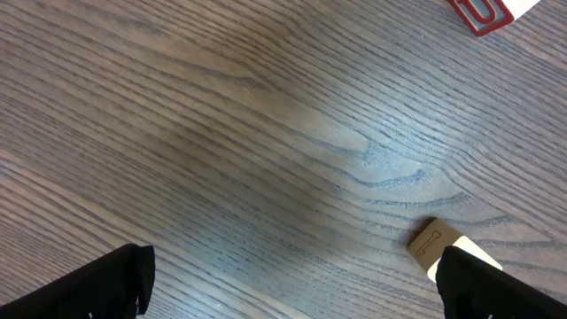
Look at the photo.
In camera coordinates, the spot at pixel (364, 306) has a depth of 0.188 m.
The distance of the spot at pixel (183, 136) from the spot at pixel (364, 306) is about 0.160 m.
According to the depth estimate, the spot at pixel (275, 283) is 0.188 m from the camera.
